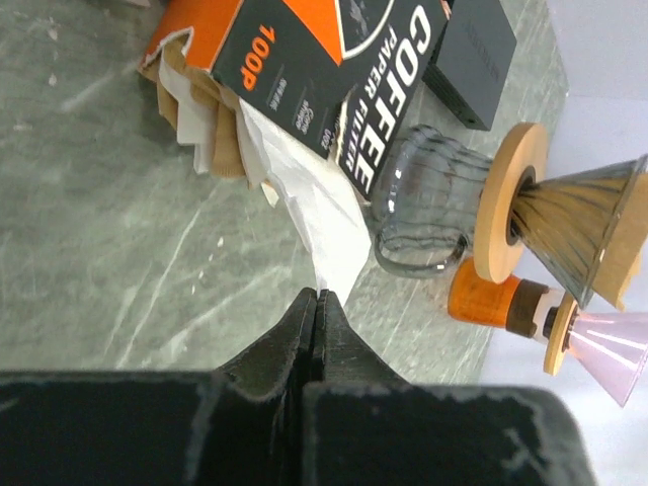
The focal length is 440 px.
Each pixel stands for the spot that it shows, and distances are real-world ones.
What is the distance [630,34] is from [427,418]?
0.764 meters

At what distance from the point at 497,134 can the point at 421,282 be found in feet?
0.752

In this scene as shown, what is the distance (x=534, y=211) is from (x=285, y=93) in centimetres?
20.3

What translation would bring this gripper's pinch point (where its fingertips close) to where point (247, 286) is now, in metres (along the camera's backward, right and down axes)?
(-0.124, -0.046, 0.008)

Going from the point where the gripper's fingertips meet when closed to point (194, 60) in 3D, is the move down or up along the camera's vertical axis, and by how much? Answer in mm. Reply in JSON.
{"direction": "up", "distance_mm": 84}

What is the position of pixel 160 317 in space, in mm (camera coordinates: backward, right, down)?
(-230, -85, 39)

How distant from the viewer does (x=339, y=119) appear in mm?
207

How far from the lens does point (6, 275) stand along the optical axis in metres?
0.170

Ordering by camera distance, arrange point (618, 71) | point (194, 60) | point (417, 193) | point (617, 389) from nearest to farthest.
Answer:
point (194, 60), point (417, 193), point (617, 389), point (618, 71)

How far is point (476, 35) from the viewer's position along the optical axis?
375 mm

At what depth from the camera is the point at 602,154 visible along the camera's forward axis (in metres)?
0.794

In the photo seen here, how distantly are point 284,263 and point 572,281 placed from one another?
0.189 metres

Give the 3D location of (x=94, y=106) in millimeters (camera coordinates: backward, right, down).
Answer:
(-179, -93, -55)

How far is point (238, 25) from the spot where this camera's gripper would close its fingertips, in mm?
102

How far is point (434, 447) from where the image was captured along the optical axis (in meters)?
0.031

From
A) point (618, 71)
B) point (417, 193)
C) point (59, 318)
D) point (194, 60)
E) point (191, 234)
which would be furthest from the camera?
point (618, 71)

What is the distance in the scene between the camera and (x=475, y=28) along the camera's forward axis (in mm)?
368

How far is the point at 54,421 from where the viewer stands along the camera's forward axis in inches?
1.27

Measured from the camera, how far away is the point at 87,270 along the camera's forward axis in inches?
7.64

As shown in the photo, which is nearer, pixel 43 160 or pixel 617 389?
pixel 43 160

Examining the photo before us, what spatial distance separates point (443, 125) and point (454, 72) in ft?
0.246

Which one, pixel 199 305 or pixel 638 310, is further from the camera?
pixel 638 310

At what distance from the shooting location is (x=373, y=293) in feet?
1.320

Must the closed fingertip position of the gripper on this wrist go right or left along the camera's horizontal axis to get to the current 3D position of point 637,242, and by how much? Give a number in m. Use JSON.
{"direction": "right", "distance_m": 0.177}

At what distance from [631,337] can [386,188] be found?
1.094ft

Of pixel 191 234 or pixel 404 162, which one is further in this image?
pixel 404 162

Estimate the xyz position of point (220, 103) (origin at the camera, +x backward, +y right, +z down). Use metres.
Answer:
(-0.193, -0.045, -0.061)
